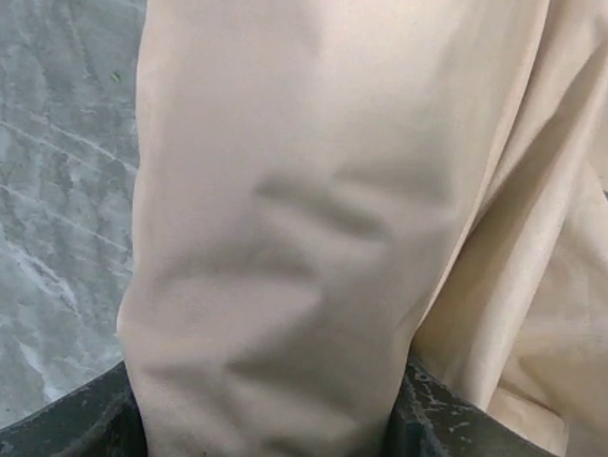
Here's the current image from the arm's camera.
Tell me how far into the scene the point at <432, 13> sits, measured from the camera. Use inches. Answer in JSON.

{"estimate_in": 3.1}

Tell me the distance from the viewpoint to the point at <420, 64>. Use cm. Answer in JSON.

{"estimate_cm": 7.8}

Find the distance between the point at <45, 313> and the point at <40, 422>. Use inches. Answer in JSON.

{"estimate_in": 3.1}

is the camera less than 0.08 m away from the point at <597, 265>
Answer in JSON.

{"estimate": false}

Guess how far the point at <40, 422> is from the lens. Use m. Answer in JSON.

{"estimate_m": 0.085}

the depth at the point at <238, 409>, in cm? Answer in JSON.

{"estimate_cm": 8.6}

